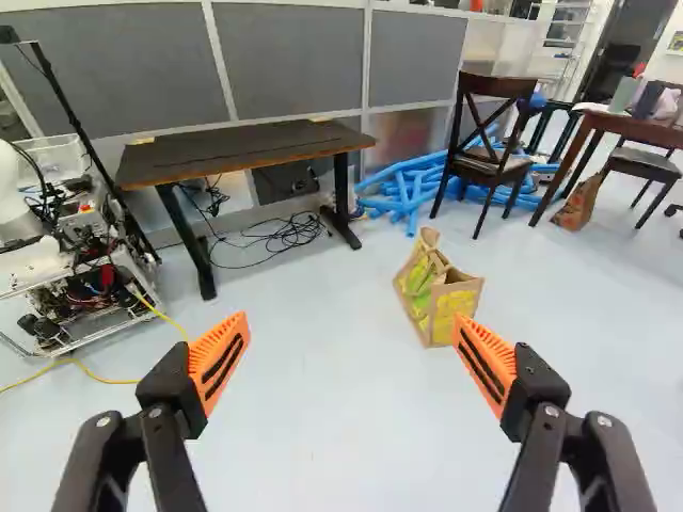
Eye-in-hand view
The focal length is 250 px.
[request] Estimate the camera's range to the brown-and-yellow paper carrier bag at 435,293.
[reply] 0.987 m or so.
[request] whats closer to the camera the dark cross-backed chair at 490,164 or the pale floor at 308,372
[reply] The pale floor is closer to the camera.
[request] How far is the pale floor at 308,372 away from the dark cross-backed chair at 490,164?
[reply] ~1.533 m
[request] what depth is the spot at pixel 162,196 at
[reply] Depth: 1.101 m.
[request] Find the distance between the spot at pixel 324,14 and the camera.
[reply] The camera is 1.357 m from the spot at pixel 324,14.
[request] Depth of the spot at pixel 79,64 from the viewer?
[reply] About 1.028 m.
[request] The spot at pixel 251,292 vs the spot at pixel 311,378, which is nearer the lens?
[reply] That's the spot at pixel 311,378.
